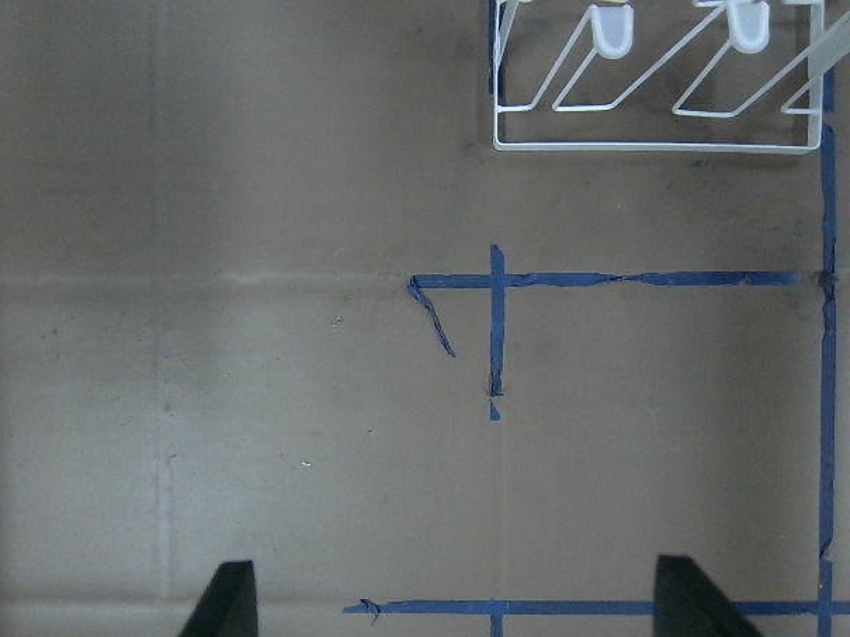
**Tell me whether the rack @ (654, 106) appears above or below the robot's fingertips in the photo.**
above

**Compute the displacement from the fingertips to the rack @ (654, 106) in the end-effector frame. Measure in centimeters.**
right by 16.8 centimetres, up by 18.9 centimetres, forward by 33.4 centimetres

